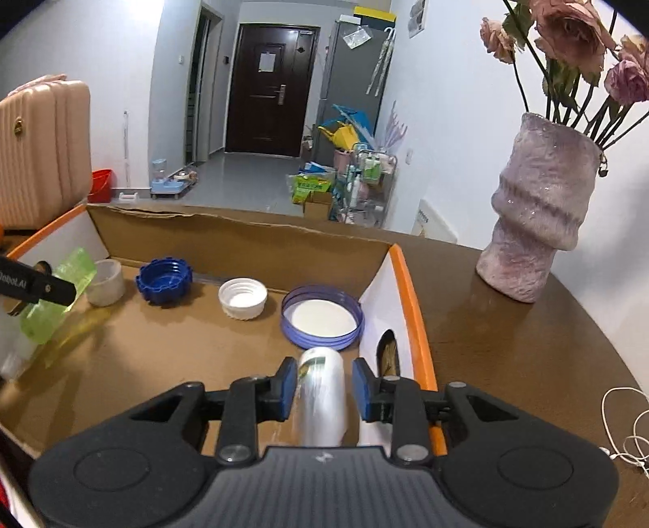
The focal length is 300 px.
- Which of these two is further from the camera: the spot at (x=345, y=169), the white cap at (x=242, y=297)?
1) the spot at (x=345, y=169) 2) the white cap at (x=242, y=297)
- 1) the spot at (x=345, y=169)
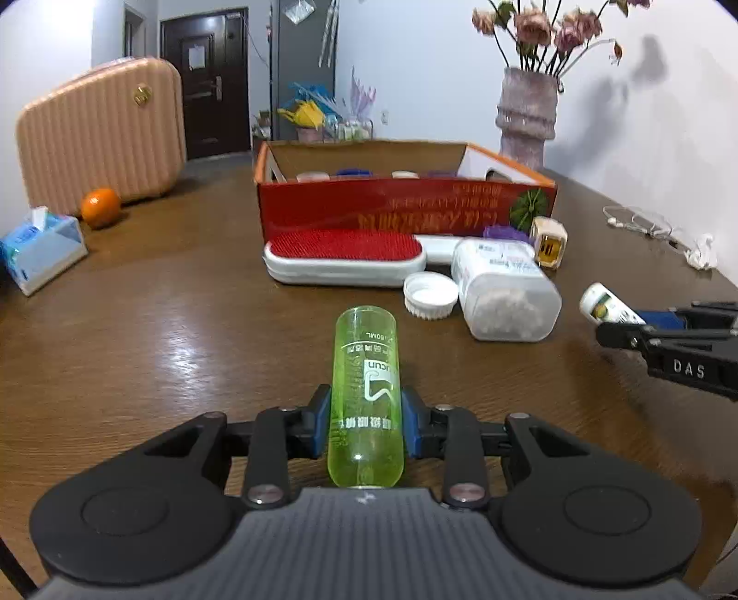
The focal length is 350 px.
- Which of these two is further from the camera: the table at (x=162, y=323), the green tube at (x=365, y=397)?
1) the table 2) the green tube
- 1) the table
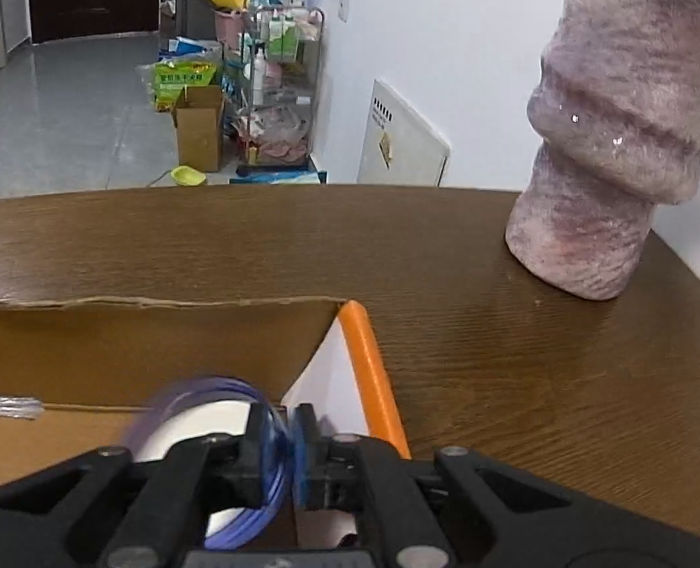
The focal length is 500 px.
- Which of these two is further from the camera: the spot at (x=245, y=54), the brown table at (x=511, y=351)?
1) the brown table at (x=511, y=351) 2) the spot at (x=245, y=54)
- 2) the spot at (x=245, y=54)
